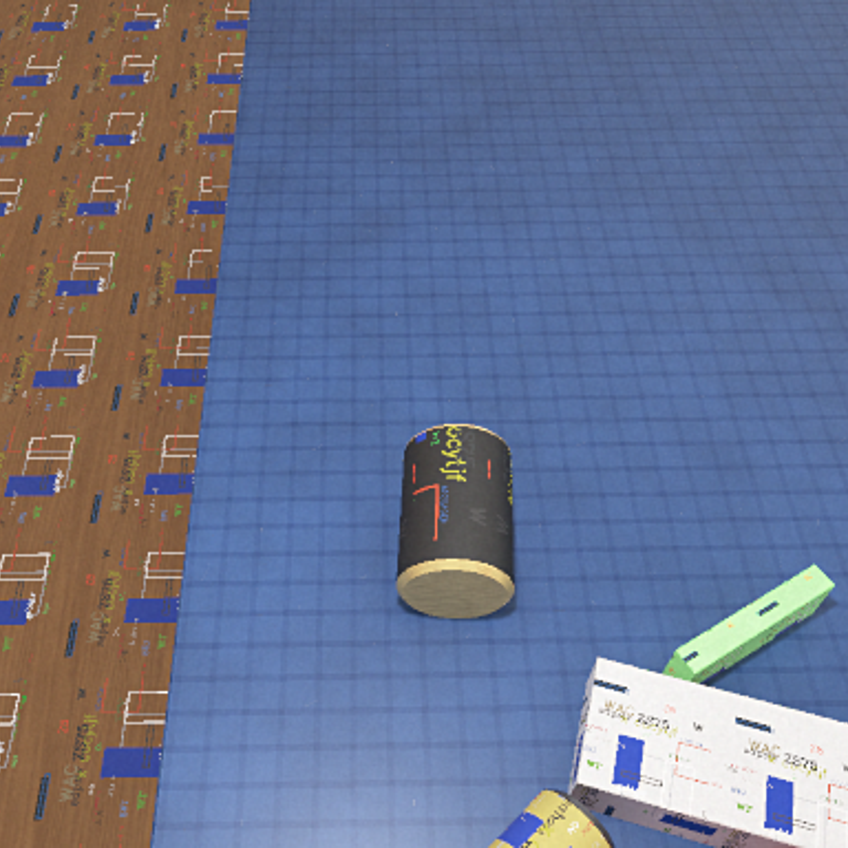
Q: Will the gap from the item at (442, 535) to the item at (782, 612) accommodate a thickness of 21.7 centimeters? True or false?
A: false
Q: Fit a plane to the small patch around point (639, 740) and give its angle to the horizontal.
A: approx. 0°
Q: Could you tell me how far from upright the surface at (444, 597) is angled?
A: approx. 0°
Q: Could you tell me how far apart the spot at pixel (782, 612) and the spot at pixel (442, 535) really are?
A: approx. 21.4 centimeters
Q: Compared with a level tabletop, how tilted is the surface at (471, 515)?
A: approx. 12°
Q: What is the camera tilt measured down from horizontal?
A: approx. 53°
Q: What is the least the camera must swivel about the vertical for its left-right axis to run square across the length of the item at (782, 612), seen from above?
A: approx. 55°
